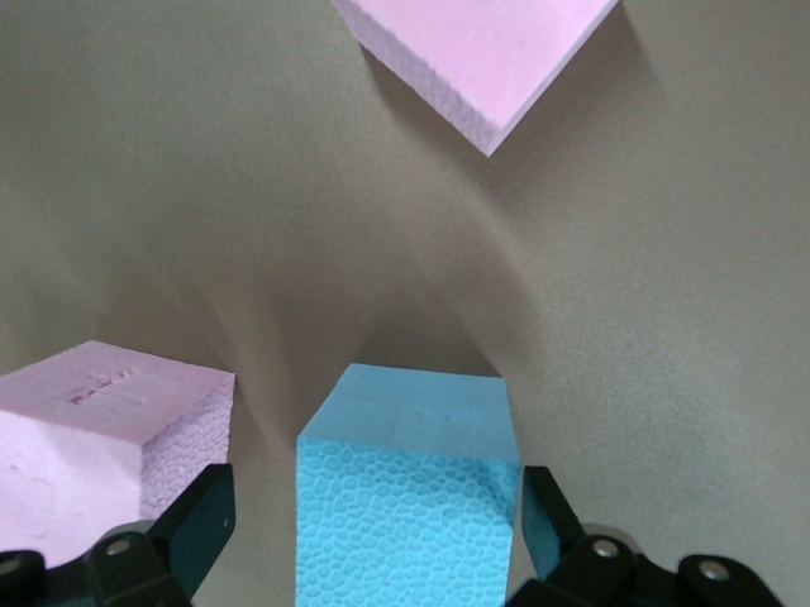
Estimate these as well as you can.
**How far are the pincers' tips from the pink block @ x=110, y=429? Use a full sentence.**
The pink block @ x=110, y=429 is located 3.4 inches from the end effector's fingertips.

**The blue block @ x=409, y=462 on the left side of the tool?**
No

